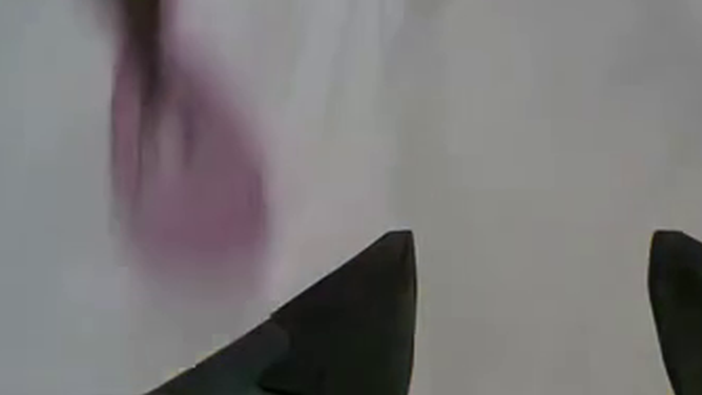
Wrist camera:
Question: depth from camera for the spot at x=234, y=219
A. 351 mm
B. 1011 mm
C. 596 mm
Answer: A

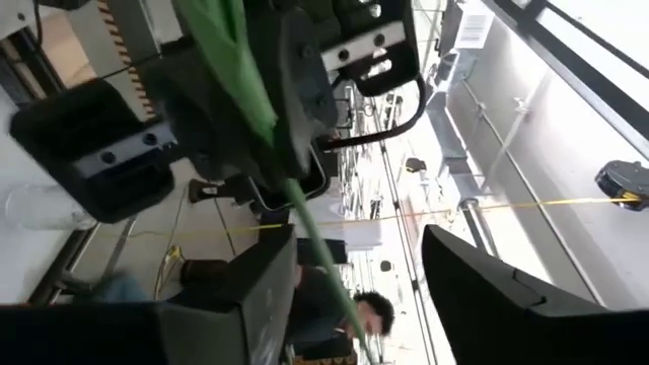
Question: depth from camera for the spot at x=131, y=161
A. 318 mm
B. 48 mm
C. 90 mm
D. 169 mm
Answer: D

